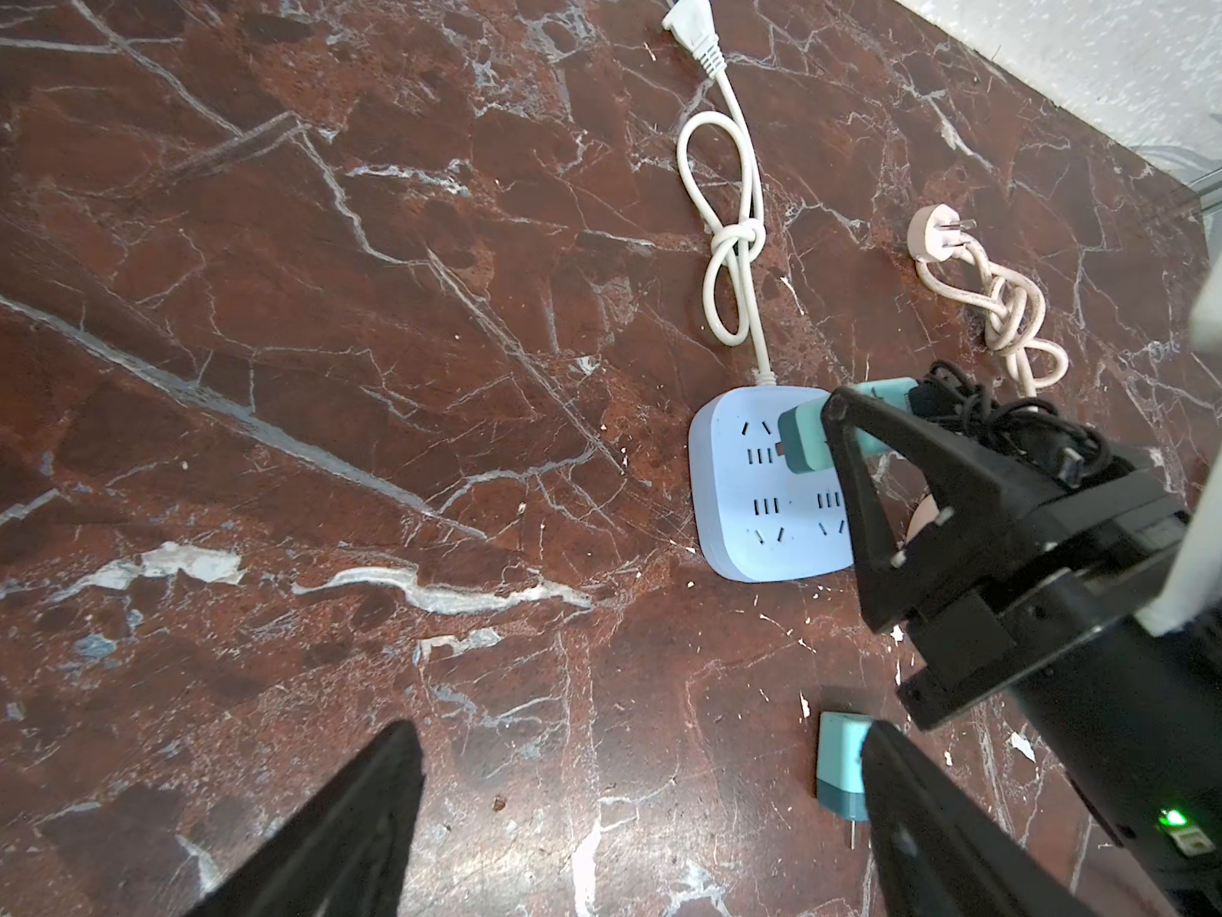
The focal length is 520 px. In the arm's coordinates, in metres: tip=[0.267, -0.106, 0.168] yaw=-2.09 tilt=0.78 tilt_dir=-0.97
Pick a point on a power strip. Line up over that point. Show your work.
Power strip: pixel (724, 478)
Where the gripper would land: (501, 651)
Offset right in the picture ≈ 0.101 m
Offset up in the picture ≈ 0.076 m
Picture right, in the arm's axes = (cos(yaw), sin(yaw)) = (cos(-2.09), sin(-2.09)) = (-0.496, -0.868)
Picture up, in the arm's axes = (-sin(yaw), cos(yaw)) = (0.868, -0.496)
Move = offset right × picture right + offset up × picture up = 0.101 × (-0.496, -0.868) + 0.076 × (0.868, -0.496) = (0.016, -0.125) m
Goal = tip + move = (0.267, -0.106) + (0.016, -0.125) = (0.283, -0.231) m
Distance to move = √(0.016² + (-0.125)²) = 0.126 m
Already lined up (within 0.02 m)? 0.126 ≥ 0.02, so no
